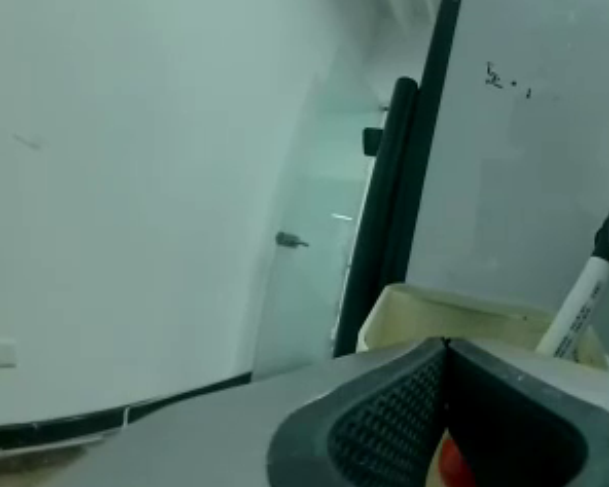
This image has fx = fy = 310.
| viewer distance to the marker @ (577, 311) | 4.2in |
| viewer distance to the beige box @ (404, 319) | 6.5in |
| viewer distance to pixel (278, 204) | 78.6in |
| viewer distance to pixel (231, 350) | 77.1in |
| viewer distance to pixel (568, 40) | 6.7in |
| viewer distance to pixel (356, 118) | 88.9in |
